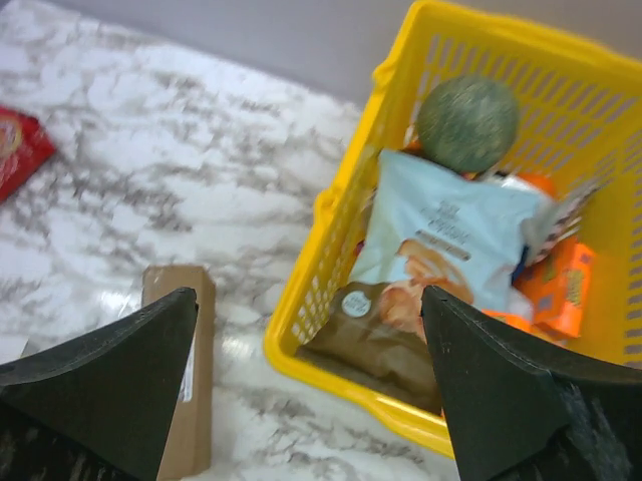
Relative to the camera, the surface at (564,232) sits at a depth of 41.9 centimeters.
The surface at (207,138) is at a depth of 65.1 centimeters.
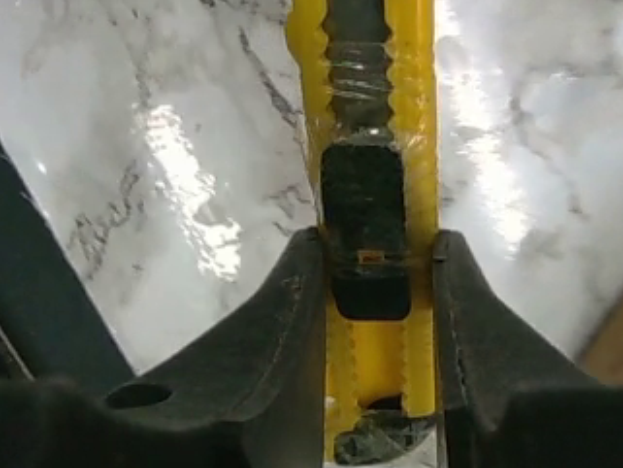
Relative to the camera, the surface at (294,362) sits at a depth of 8.9 centimeters.
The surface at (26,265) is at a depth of 25.1 centimeters.
